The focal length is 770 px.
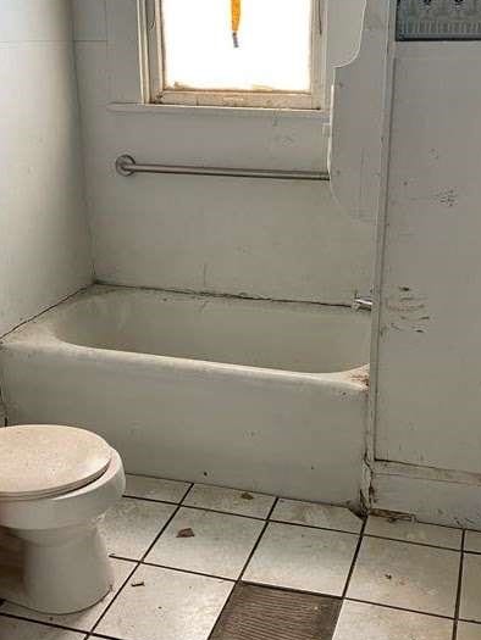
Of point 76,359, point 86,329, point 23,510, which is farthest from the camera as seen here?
point 86,329

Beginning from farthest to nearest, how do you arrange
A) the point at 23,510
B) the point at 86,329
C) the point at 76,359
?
the point at 86,329
the point at 76,359
the point at 23,510

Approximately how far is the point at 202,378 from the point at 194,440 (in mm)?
221

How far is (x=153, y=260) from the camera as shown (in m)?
3.06

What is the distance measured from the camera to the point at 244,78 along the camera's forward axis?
9.19 ft

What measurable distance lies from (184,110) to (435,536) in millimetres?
1688

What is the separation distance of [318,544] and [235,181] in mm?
1353

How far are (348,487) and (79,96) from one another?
1742 mm

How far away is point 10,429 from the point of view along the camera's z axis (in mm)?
2059

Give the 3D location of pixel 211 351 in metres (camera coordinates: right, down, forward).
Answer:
(-0.11, 0.12, 2.98)

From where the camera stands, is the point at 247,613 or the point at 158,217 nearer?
the point at 247,613

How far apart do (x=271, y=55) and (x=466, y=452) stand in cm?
153

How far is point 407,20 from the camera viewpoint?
188cm

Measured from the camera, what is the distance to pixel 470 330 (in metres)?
2.08

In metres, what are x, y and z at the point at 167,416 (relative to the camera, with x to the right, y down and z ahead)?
(-0.23, 0.30, 2.43)

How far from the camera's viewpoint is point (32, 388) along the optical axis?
2.56 m

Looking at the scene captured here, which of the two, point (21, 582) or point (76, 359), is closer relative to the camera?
point (21, 582)

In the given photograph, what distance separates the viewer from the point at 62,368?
250 cm

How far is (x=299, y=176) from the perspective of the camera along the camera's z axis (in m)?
2.73

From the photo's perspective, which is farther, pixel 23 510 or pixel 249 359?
pixel 249 359

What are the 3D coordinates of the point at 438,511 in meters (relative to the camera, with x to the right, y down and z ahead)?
(0.58, 0.56, 2.25)

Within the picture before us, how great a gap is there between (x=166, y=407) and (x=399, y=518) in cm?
78

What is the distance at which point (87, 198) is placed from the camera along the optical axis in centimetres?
306
